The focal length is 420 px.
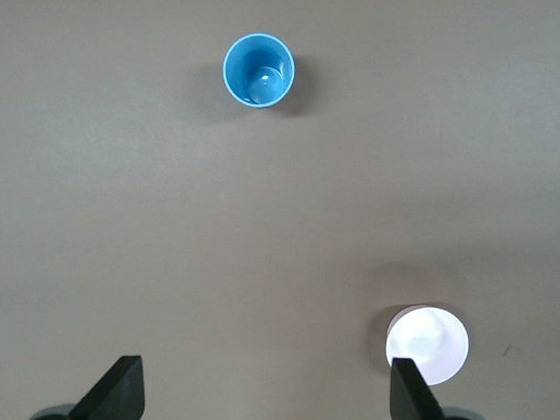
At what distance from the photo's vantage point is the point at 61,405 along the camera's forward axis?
0.656 m

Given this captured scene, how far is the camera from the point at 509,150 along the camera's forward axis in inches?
23.43

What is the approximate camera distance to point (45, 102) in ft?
1.998

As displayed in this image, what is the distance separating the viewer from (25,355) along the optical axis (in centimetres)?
65.6

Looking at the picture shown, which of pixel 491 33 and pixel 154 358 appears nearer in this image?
pixel 491 33

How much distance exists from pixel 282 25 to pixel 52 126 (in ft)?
1.171

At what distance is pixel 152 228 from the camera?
0.626m

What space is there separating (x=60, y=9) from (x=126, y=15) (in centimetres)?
9.1

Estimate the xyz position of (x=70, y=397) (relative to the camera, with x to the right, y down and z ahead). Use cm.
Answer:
(-33.3, 29.8, 66.3)

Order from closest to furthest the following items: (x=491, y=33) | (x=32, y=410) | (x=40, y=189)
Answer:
1. (x=491, y=33)
2. (x=40, y=189)
3. (x=32, y=410)

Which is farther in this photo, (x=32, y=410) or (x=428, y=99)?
(x=32, y=410)

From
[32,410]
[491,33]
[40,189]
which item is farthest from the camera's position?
[32,410]

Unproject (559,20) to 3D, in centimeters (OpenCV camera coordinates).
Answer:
(38.5, -26.2, 57.2)

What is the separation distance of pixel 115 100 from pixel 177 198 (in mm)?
162

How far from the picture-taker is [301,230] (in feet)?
2.031

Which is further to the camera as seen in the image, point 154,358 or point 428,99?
point 154,358

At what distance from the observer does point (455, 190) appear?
23.80 inches

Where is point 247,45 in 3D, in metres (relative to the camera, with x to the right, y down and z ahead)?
(-0.038, -0.199, 0.514)

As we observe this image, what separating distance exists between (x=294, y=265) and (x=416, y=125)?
26.8cm

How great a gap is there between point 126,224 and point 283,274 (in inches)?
9.60

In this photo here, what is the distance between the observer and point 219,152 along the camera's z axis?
0.610m

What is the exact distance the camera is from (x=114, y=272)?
0.636 m

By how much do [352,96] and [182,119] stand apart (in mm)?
242
